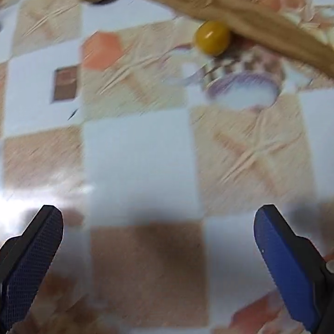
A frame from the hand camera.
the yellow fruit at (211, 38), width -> Roughly 0.021 m
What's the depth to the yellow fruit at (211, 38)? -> Roughly 0.153 m
